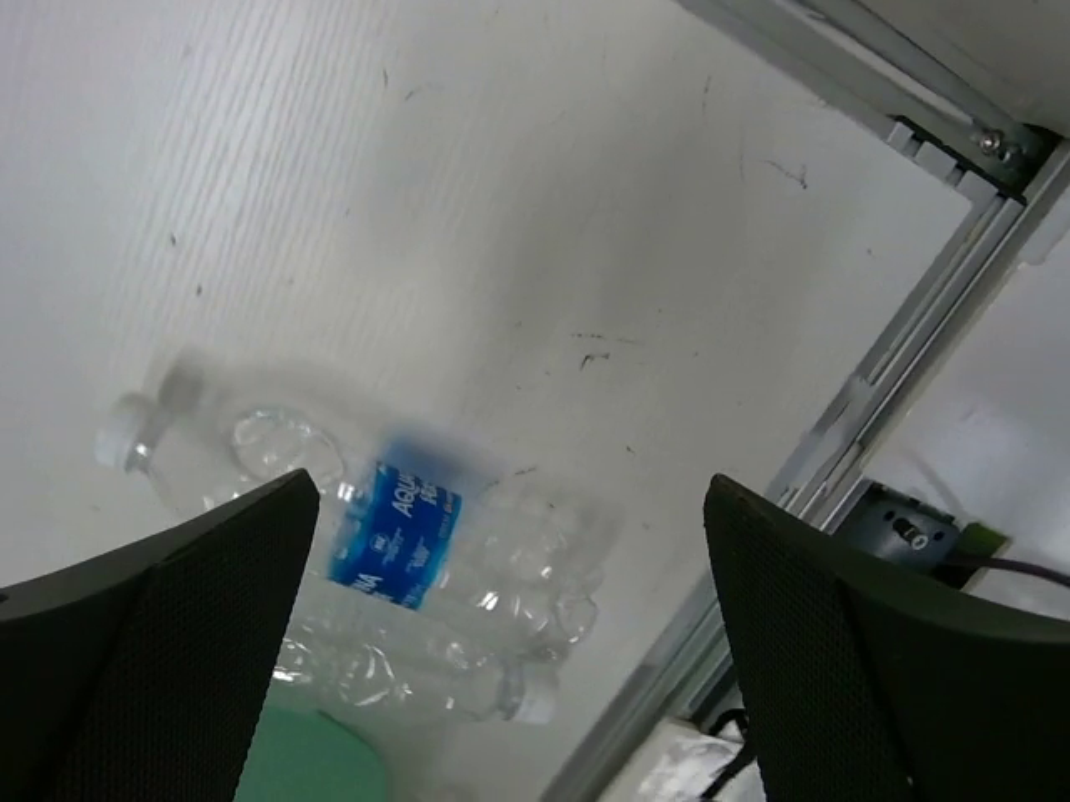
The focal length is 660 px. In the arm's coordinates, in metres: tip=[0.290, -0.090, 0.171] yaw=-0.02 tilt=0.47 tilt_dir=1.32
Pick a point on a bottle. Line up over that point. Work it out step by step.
Bottle: pixel (489, 572)
Going straight down, the gripper lands at: (482, 297)
Offset right in the picture ≈ -0.001 m
Offset up in the picture ≈ -0.155 m
Picture right, in the arm's axes = (cos(yaw), sin(yaw)) = (cos(-0.02), sin(-0.02)) = (1.000, -0.020)
Picture up, in the arm's axes = (-sin(yaw), cos(yaw)) = (0.020, 1.000)
Move = offset right × picture right + offset up × picture up = -0.001 × (1.000, -0.020) + (-0.155) × (0.020, 1.000) = (-0.004, -0.155) m
Target = tip + move = (0.290, -0.090) + (-0.004, -0.155) = (0.286, -0.245) m
Distance to move = √((-0.004)² + (-0.155)²) = 0.155 m
Lined up to begin with (within 0.02 m)? 0.155 ≥ 0.02, so no
